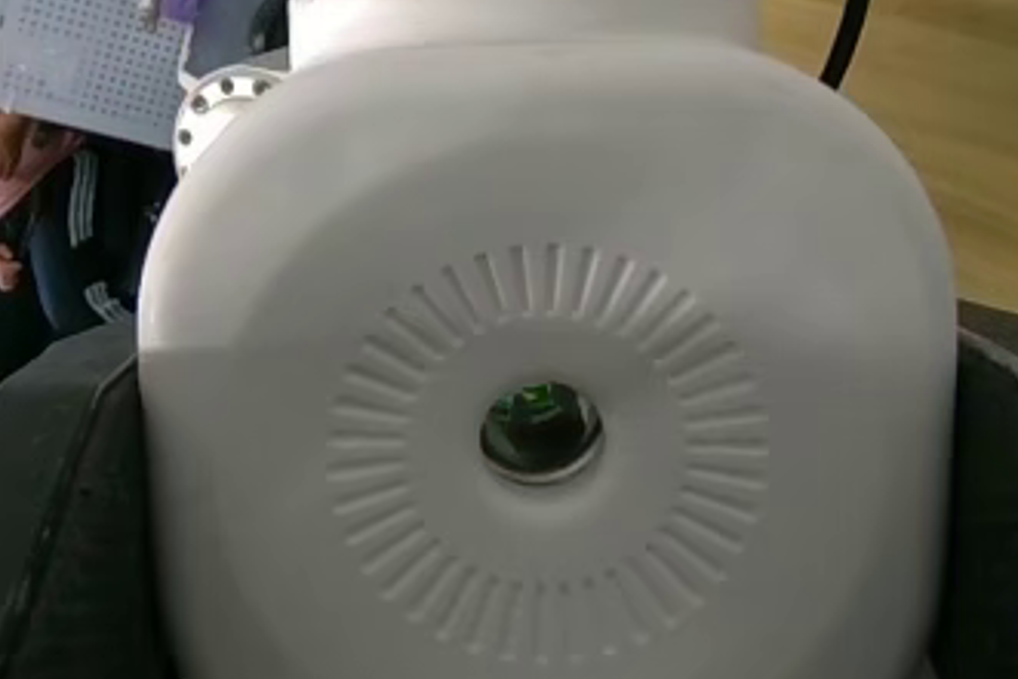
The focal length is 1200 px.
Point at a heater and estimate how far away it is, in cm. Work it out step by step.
Location: (548, 425)
Endpoints: (170, 207), (930, 207)
Span in pixels = 930 - 170 = 760 px
True span ~ 5.1 cm
Distance from the camera = focal length * true span / span in pixels = 1200 * 5.1 / 760 = 8.1 cm
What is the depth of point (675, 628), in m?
0.083
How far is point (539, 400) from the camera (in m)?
0.084
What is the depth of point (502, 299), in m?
0.080
